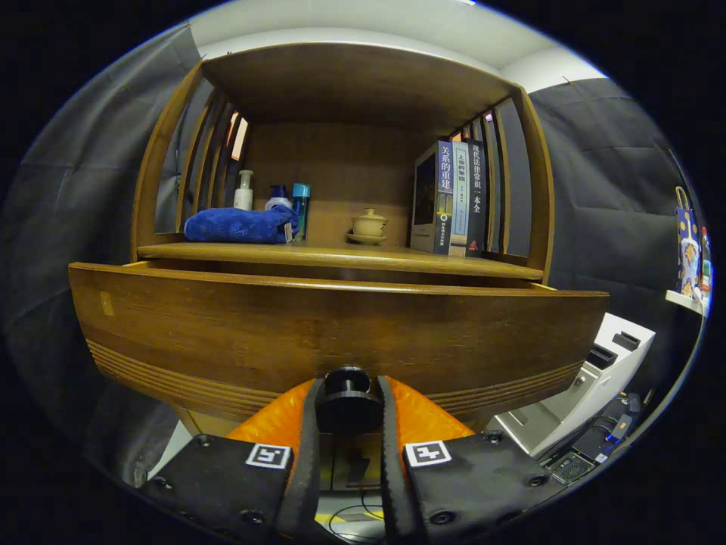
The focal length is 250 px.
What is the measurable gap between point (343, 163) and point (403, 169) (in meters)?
0.17

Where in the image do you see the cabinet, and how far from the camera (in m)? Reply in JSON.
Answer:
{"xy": [345, 151], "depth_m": 0.624}

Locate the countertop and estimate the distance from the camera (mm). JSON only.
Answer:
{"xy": [337, 257], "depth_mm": 249}

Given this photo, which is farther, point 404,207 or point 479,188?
point 404,207

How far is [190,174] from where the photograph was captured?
0.33m

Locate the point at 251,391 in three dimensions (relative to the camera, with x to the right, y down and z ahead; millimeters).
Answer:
(-75, 92, 137)

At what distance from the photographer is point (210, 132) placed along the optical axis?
14.13 inches

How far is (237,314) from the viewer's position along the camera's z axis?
13.0 cm

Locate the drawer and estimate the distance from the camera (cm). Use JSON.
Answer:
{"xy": [330, 333], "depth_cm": 13.7}

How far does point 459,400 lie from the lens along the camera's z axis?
0.504 feet

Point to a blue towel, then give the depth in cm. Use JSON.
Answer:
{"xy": [239, 225], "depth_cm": 35.6}

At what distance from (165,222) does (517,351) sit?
123.7 centimetres

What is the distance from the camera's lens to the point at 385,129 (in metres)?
0.61

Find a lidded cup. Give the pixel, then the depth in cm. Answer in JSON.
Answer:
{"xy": [369, 225], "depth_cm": 57.4}

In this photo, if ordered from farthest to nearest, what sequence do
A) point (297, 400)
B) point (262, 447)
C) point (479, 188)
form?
point (479, 188)
point (297, 400)
point (262, 447)

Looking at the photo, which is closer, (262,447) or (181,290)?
(262,447)

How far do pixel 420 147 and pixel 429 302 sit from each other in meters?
0.68

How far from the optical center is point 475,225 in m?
0.44

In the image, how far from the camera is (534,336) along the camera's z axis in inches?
6.13

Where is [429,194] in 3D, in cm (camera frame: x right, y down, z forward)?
(14.0, -18.7, 48.6)

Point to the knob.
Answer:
(347, 381)

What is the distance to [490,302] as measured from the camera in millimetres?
145

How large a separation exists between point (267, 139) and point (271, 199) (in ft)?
0.79
